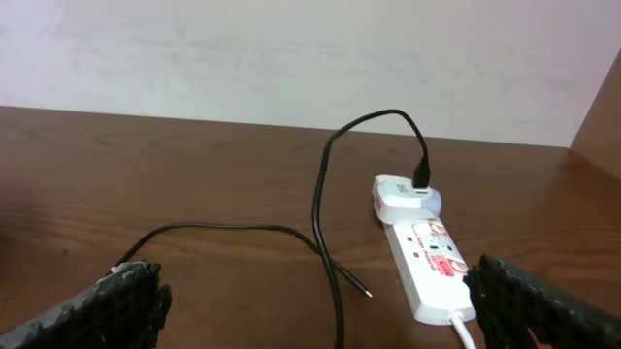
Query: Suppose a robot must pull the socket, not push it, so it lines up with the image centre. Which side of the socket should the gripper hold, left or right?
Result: Left.
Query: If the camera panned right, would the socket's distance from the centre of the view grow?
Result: No.
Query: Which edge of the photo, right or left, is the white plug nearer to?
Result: Right.
